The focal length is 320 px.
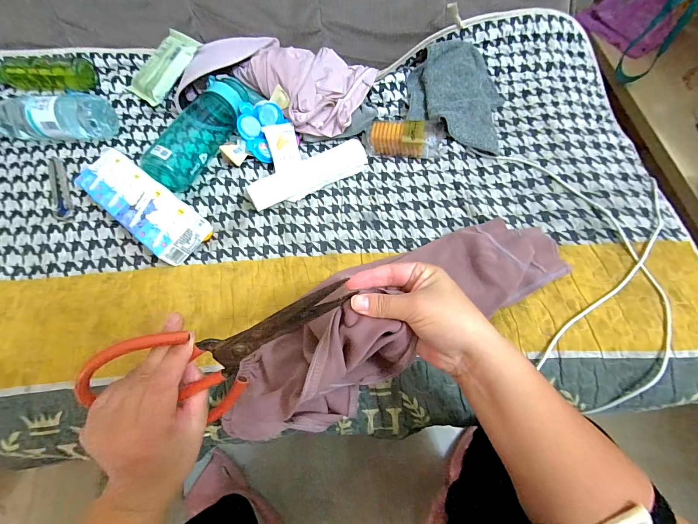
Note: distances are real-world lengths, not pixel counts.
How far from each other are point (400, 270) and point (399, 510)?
62.1 centimetres

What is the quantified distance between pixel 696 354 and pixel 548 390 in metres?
0.268

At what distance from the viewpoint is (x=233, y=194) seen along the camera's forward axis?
19.51 inches

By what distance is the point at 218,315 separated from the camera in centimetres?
39.7

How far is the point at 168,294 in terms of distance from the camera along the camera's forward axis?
1.332 feet

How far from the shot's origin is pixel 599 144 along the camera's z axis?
494 millimetres

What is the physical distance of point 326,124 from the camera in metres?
0.530

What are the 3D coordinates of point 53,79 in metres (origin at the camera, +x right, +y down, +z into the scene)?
(-0.525, -0.325, 0.562)

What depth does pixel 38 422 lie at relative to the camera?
351 mm

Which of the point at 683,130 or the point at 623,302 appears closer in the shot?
the point at 623,302

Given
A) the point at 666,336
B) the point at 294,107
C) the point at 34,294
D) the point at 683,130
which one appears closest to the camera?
the point at 666,336

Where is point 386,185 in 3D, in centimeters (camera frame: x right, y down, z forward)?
(5.9, -12.3, 50.4)

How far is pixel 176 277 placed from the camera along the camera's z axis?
1.369 ft

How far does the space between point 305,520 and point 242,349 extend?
572 millimetres

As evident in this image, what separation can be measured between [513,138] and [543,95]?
0.402 ft

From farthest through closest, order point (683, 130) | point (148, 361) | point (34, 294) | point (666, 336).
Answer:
point (683, 130) > point (34, 294) > point (666, 336) > point (148, 361)

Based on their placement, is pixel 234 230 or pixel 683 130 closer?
pixel 234 230

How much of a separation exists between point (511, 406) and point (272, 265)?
323 millimetres

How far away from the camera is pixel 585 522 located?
0.703ft

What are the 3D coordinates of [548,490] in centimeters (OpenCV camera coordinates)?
(14.3, 16.4, 22.7)

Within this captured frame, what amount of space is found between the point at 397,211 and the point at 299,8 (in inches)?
16.69

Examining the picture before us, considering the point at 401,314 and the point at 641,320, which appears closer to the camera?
the point at 401,314

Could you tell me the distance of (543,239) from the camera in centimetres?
40.3
